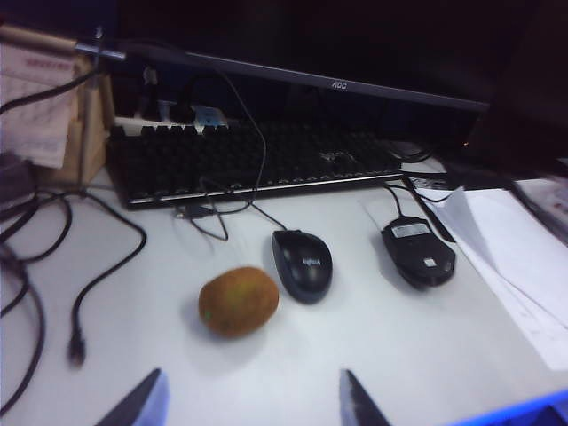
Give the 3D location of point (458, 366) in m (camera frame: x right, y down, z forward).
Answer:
(0.164, 0.149, 0.397)

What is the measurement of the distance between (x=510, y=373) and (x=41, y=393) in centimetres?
41.5

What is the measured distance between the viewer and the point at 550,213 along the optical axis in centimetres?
72.7

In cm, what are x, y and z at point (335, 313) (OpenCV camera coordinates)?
(4.4, 10.2, 41.1)

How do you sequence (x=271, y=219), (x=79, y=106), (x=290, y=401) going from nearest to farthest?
(x=290, y=401) < (x=79, y=106) < (x=271, y=219)

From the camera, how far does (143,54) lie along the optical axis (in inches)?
19.06

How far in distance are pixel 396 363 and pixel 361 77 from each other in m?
0.423

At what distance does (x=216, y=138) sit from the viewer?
0.573 metres

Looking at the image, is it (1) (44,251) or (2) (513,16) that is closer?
(1) (44,251)

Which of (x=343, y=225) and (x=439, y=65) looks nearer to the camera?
(x=343, y=225)

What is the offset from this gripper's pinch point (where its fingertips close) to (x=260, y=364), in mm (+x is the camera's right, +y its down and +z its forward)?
(-17, 90, 248)

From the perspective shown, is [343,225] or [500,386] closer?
[500,386]

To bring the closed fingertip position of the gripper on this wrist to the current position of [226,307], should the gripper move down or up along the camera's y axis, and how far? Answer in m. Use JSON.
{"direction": "down", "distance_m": 0.038}

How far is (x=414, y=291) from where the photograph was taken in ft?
1.551

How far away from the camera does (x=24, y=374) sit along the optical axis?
288 mm

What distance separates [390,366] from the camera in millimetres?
375

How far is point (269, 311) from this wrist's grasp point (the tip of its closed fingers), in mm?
263

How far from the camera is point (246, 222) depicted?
1.647 ft

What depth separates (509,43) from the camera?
0.676 m

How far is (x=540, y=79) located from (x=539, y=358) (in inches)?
20.08

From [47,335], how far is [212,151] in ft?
0.991

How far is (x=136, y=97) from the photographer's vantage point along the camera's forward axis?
569 mm

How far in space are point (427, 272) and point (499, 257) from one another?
0.198 m

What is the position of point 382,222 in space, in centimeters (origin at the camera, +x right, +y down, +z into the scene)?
(13.2, 1.2, 58.5)

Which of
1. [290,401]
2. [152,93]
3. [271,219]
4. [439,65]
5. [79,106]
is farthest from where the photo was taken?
[439,65]

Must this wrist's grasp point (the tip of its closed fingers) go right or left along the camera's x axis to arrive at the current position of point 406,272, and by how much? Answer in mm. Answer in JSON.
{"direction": "right", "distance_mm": 141}

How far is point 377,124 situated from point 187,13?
43.8 centimetres
